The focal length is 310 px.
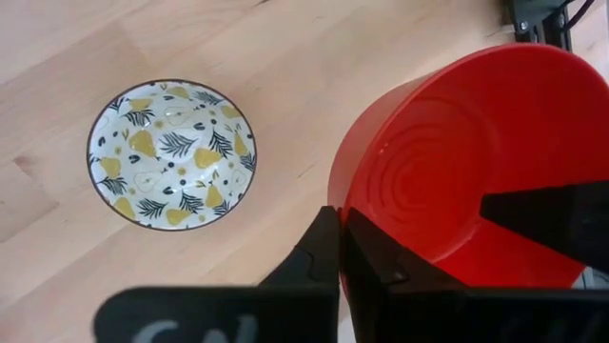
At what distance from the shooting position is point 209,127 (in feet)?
0.902

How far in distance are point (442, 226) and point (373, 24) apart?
0.247 meters

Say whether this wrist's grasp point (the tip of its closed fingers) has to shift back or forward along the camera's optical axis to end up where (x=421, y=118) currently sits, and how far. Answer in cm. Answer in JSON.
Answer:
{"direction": "forward", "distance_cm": 2.8}

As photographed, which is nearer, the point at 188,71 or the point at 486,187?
the point at 486,187

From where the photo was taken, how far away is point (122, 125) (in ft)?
0.784

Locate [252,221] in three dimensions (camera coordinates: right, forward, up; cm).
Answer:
(-5.3, 33.4, -5.4)

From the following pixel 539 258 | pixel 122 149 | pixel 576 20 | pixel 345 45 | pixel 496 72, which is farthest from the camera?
pixel 576 20

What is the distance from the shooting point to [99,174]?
0.223 metres

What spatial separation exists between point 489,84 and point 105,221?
1.018ft

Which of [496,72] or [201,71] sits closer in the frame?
[496,72]

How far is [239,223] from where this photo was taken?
32.8cm

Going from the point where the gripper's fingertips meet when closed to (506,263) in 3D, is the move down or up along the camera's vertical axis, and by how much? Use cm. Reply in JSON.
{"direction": "down", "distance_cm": 2.5}

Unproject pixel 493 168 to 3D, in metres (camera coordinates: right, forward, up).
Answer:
(0.095, 0.152, 0.002)

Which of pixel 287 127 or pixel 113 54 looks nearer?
pixel 113 54

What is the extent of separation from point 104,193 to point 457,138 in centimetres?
23.5

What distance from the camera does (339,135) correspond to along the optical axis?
0.343 metres

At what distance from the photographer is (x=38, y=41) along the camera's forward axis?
0.752ft

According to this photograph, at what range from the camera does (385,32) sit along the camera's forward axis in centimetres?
33.1

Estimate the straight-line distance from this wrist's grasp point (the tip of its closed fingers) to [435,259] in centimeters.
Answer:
7.9

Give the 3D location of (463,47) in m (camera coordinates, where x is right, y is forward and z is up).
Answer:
(0.198, 0.374, 0.152)

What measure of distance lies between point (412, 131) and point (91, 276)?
1.026 feet

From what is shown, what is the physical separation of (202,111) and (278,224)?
0.149 m

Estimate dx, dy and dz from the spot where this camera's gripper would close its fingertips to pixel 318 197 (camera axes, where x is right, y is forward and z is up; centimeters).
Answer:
(0.8, 24.5, -1.1)

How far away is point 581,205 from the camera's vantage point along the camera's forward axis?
12.1 cm

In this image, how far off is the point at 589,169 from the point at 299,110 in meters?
0.236

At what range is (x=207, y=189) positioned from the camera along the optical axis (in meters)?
0.282

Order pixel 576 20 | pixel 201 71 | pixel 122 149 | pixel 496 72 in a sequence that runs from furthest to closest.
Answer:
1. pixel 576 20
2. pixel 201 71
3. pixel 122 149
4. pixel 496 72
